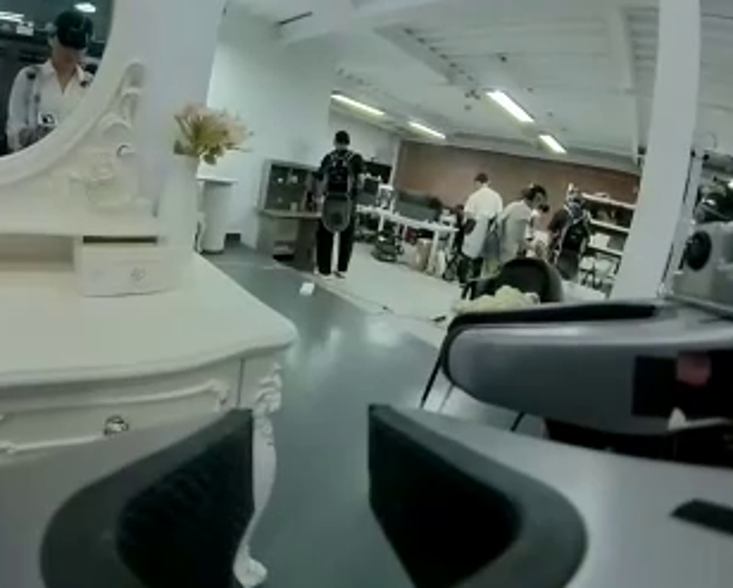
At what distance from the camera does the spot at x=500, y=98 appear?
Approximately 369.3 centimeters
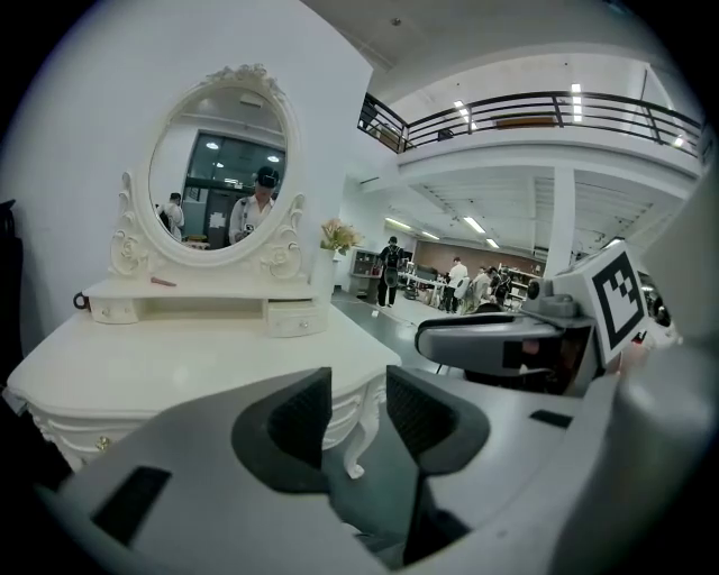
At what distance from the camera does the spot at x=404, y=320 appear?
Approximately 314.9 centimeters
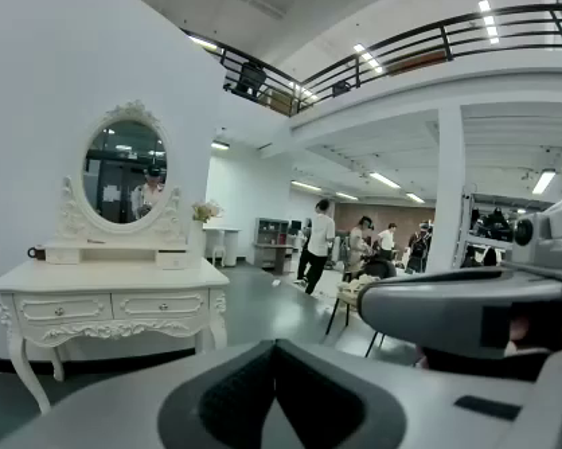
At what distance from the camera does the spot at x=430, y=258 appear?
Approximately 162.7 centimeters
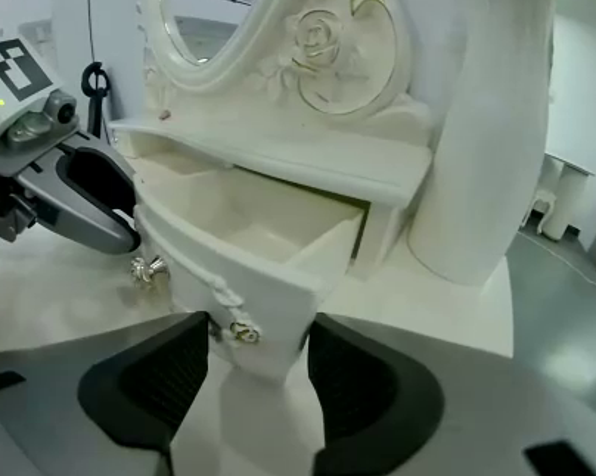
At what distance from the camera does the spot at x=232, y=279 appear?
Approximately 9.0 centimeters
